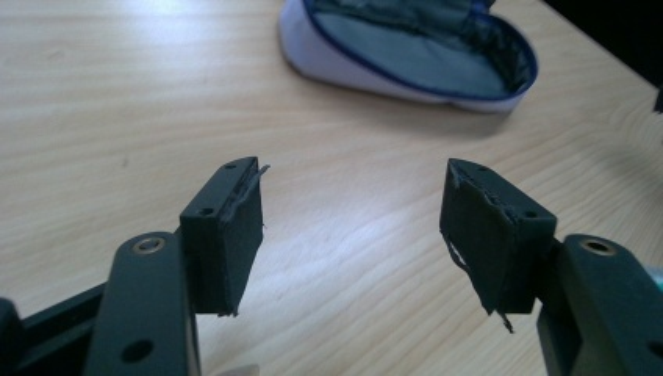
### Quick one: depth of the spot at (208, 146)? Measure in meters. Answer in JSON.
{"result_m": 0.193}

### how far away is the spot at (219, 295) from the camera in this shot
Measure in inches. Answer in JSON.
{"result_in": 3.0}

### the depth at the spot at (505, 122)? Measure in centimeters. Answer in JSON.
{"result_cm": 29.8}

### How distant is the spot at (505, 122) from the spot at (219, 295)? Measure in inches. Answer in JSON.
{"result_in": 11.7}

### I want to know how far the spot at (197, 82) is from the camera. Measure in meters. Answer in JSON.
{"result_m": 0.219}

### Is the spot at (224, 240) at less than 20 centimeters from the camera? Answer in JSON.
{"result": true}

